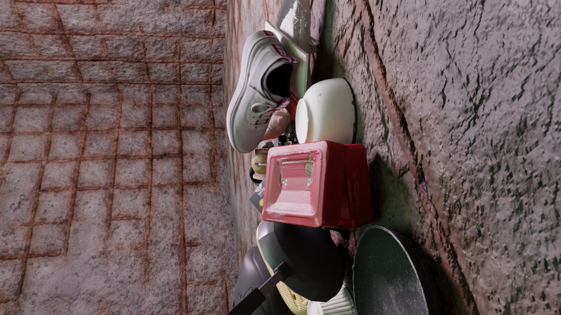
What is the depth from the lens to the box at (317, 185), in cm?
62.2
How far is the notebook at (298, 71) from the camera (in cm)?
82.4
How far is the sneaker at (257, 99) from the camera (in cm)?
80.4
